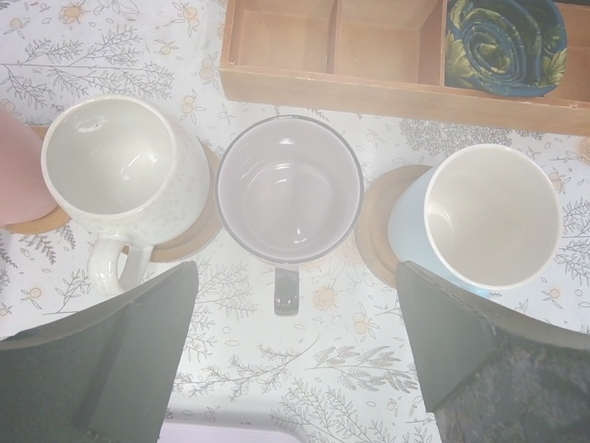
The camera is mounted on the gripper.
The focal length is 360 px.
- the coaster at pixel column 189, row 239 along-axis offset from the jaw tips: 0.094 metres.
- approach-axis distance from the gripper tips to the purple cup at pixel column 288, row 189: 0.131 metres.
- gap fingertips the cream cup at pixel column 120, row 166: 0.193 metres.
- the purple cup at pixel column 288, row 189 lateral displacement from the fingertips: Left: 0.007 metres.
